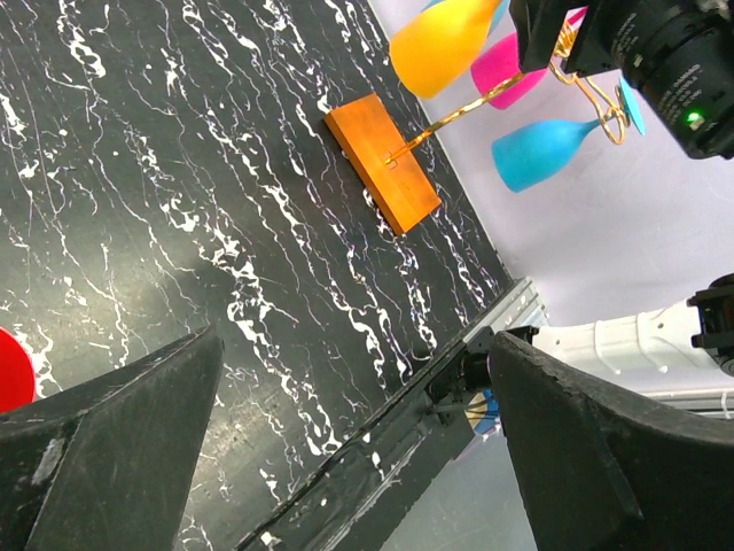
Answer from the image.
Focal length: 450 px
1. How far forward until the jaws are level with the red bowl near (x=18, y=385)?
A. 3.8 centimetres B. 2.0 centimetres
A. 3.8 centimetres
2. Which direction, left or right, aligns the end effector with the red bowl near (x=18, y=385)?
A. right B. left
B. left
